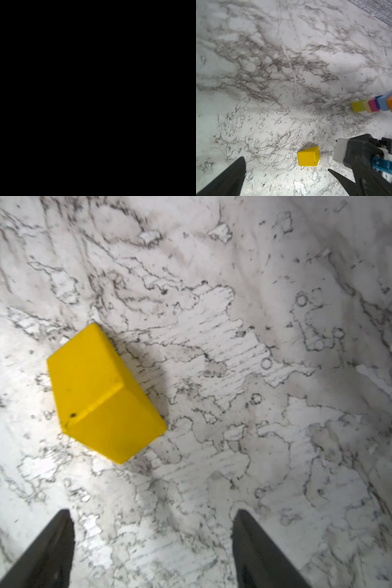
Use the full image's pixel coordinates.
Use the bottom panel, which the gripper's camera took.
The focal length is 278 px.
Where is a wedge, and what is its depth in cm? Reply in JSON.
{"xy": [102, 392], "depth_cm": 10.4}
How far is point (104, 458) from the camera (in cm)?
13.3
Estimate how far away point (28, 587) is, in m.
0.06
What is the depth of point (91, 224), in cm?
12.6
